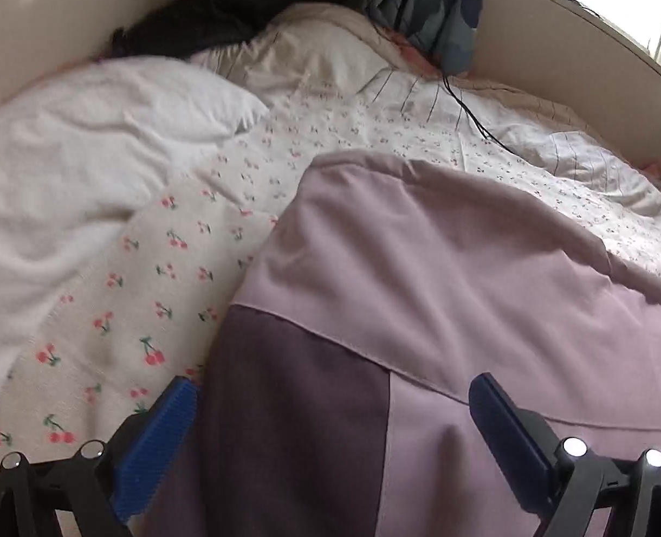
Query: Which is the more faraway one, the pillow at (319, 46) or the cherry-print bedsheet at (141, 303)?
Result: The pillow is farther.
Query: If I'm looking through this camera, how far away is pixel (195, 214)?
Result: Roughly 9.9 inches.
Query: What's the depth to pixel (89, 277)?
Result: Its depth is about 6.7 inches.
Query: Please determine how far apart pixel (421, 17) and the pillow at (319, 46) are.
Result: I get 15.8 inches.
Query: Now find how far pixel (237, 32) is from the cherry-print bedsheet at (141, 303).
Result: My estimate is 22.6 inches.
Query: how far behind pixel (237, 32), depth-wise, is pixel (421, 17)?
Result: Something like 7.6 inches.
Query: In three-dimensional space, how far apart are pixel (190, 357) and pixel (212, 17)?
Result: It comes to 23.1 inches.
